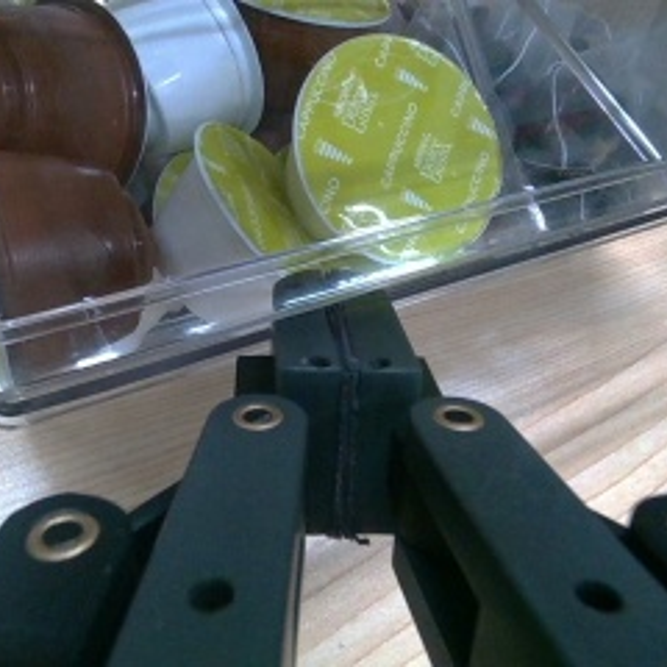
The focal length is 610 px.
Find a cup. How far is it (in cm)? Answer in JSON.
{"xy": [187, 34], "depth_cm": 14.5}
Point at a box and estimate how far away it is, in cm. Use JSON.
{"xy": [665, 104], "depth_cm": 21.1}
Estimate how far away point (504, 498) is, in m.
0.063
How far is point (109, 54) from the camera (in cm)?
13.9
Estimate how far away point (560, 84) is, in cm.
19.7
